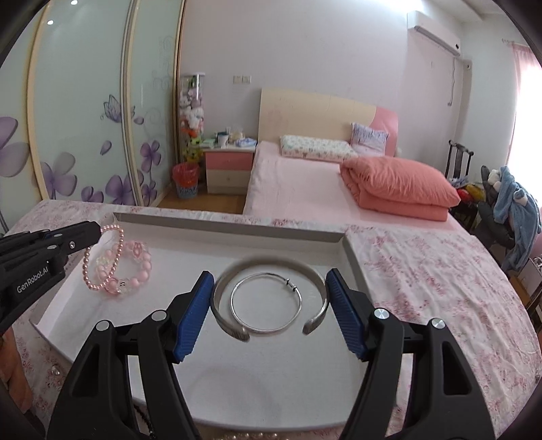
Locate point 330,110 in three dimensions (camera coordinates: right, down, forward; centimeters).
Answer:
(57.7, -105.5, 176.5)

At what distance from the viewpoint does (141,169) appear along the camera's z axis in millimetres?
1373

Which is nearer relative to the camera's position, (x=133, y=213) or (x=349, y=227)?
(x=133, y=213)

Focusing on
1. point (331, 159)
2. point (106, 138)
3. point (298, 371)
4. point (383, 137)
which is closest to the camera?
point (298, 371)

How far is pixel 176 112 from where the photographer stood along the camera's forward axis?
175.6cm

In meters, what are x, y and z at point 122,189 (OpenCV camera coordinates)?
(-1.043, -0.216, 1.187)

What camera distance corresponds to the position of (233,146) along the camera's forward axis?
5.728 feet

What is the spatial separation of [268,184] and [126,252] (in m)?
0.98

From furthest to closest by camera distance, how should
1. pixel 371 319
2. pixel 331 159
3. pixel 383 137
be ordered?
pixel 383 137 → pixel 331 159 → pixel 371 319

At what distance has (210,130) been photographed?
1.93m

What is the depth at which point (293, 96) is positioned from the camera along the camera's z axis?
1.72 meters

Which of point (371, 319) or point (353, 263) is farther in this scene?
point (353, 263)

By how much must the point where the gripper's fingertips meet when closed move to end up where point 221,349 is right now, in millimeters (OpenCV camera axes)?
(-41, 70, 15)

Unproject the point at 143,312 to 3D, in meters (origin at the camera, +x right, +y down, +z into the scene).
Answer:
(-0.123, 0.090, 0.160)

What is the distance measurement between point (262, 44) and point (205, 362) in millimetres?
2232

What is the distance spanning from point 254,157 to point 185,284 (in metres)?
1.59

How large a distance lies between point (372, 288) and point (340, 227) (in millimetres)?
123

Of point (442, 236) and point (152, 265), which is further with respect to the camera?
point (442, 236)

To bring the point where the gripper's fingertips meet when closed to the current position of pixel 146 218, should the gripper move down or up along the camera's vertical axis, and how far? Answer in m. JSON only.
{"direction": "up", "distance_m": 0.038}

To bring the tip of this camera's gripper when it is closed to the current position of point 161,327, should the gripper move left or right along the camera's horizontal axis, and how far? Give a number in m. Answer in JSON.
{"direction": "left", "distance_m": 0.041}

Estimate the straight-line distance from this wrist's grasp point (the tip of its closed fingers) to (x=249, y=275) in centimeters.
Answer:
9.5

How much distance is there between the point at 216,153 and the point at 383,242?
1688mm

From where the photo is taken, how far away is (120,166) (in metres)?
1.14

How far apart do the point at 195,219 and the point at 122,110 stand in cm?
139.8

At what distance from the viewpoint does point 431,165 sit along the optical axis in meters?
2.07

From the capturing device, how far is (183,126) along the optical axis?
172.0cm

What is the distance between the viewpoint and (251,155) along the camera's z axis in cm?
172.5
